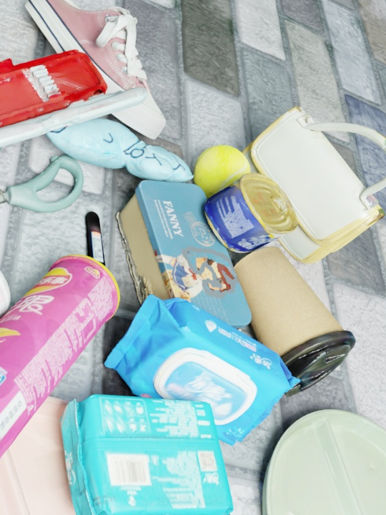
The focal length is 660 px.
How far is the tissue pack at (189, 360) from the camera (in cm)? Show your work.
Opposite edges: (128, 328), (271, 411)
Physical size ≈ 14.7 cm
Size in the image = √((271 − 128)² + (411 − 328)²) = 165 px
Depth = focal length × physical size / size in the image = 660 × 14.7 / 165 = 58.8 cm
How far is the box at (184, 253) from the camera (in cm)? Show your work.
Opposite edges: (175, 182), (229, 325)
Physical size ≈ 15.6 cm
Size in the image = √((229 − 175)² + (325 − 182)²) = 153 px
Depth = focal length × physical size / size in the image = 660 × 15.6 / 153 = 67.3 cm
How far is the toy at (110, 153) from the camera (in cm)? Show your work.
Opposite edges: (46, 134), (192, 174)
Physical size ≈ 16.4 cm
Size in the image = √((192 − 46)² + (174 − 134)²) = 151 px
Depth = focal length × physical size / size in the image = 660 × 16.4 / 151 = 71.7 cm
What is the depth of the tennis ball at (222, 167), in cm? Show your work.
Opposite edges: (194, 183), (241, 151)
Physical size ≈ 6.7 cm
Size in the image = √((241 − 194)² + (183 − 151)²) = 57 px
Depth = focal length × physical size / size in the image = 660 × 6.7 / 57 = 77.6 cm
